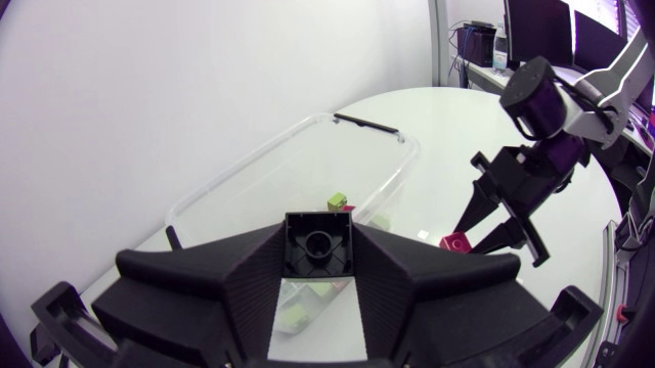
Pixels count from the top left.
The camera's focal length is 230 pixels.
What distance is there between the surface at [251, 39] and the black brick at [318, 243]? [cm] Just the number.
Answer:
56.2
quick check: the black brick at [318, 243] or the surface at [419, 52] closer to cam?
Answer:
black brick at [318, 243]
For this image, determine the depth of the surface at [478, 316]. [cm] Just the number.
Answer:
3.0
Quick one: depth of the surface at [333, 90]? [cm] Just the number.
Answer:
75.7
